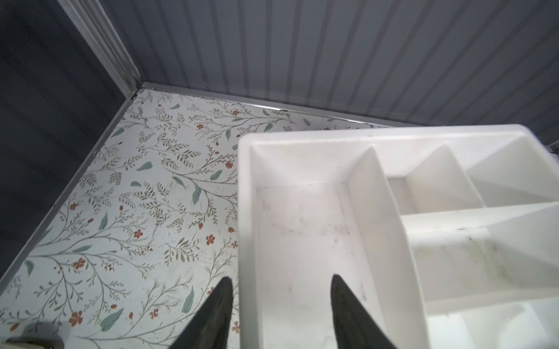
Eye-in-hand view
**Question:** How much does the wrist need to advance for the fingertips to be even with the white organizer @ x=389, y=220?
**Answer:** The white organizer is 1.7 inches ahead.

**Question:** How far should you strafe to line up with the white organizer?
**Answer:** That's 2.9 inches to the right.

